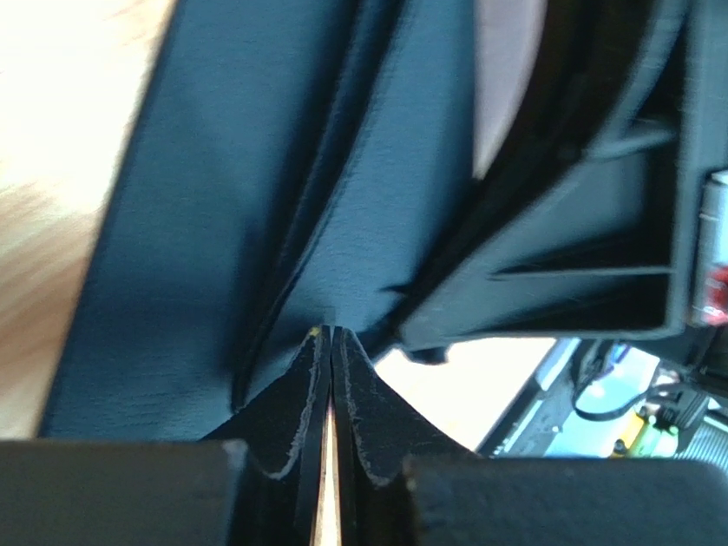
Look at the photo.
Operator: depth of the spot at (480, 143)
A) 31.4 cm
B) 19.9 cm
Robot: B) 19.9 cm
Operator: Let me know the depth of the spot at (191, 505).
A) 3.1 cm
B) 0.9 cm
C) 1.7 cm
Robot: A) 3.1 cm
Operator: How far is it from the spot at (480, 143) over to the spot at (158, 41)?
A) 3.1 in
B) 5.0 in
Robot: B) 5.0 in
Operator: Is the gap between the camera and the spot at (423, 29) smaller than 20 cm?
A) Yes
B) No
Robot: A) Yes
